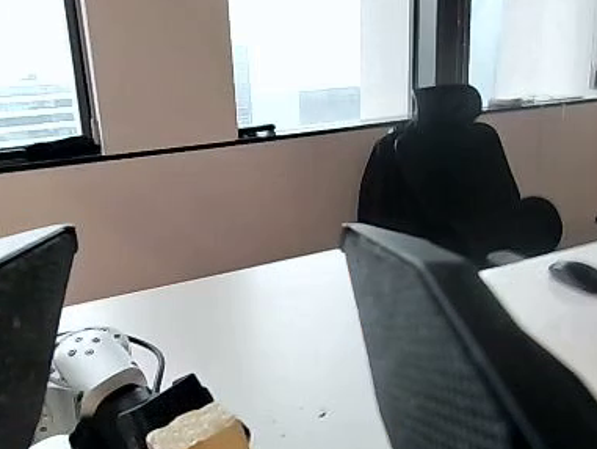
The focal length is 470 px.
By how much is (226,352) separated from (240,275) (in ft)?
0.849

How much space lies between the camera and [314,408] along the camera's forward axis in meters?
0.543

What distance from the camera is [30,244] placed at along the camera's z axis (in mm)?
78

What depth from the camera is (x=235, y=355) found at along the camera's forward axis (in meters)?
0.646

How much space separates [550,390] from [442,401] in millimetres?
14

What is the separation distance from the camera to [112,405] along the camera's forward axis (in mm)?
268

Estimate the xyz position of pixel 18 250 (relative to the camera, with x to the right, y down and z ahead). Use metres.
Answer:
(-0.047, 0.004, 0.075)

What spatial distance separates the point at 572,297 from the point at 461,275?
0.830 metres

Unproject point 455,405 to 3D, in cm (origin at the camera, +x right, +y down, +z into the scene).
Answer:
(2.0, 2.4, 6.7)

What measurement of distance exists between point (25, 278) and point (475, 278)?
71 mm

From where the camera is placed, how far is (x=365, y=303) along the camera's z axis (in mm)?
95

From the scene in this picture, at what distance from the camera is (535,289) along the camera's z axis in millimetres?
829

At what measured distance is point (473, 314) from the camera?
68 millimetres

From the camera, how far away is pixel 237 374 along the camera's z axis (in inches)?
23.85

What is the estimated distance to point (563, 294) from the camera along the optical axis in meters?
0.814

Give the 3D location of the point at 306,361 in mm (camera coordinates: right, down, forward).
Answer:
(8, 178, 633)
